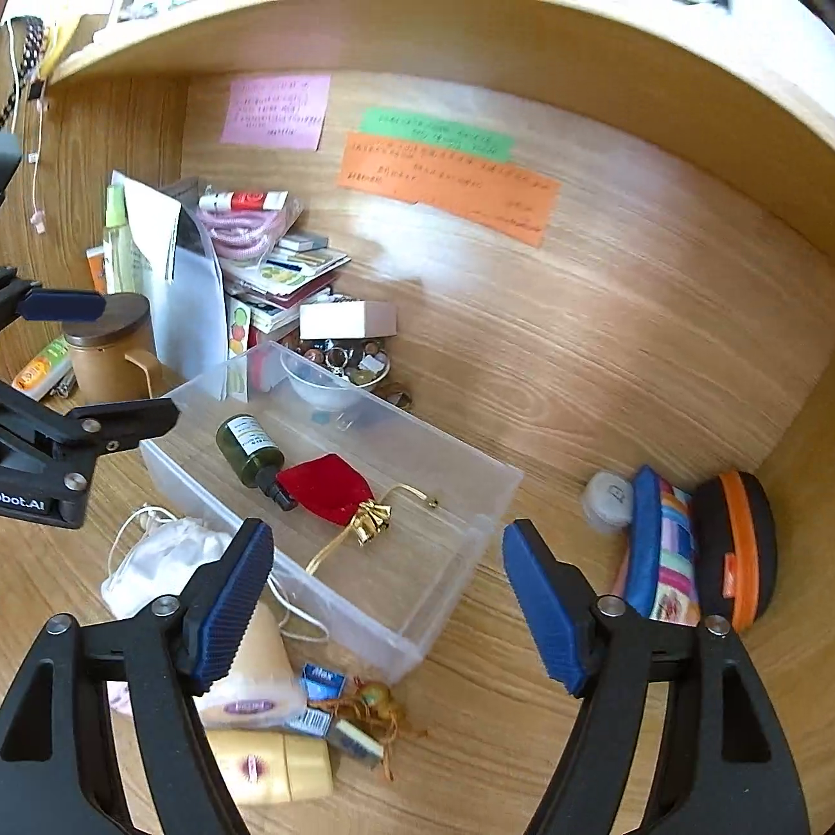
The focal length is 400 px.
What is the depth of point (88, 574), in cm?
22.3
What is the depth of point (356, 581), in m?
0.278
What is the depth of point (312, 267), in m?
0.340
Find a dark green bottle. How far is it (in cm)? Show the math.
Pixel: (254, 456)
Endpoints: (239, 478), (280, 450)
Span in pixels = sqrt((280 - 239)**2 + (478 - 450)**2) = 50 px
Actual span ~ 4.0 cm
Distance from the camera = focal length * actual span / span in pixels = 400 * 4.0 / 50 = 32.0 cm
